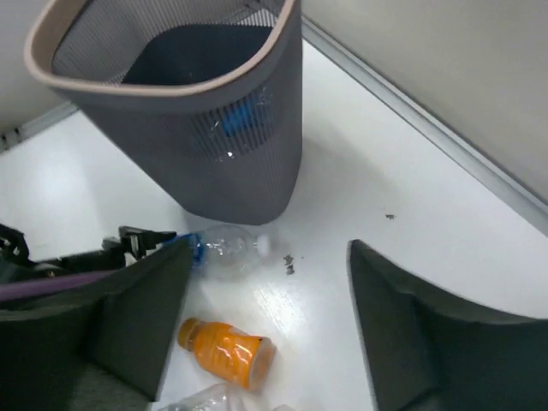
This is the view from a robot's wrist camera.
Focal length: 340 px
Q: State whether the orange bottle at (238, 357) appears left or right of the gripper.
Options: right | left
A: left
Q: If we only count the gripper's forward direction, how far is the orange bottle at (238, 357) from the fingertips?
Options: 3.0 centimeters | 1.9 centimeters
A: 3.0 centimeters
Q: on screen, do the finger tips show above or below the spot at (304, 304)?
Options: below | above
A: above
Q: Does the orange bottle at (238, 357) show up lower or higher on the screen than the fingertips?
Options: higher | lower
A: lower
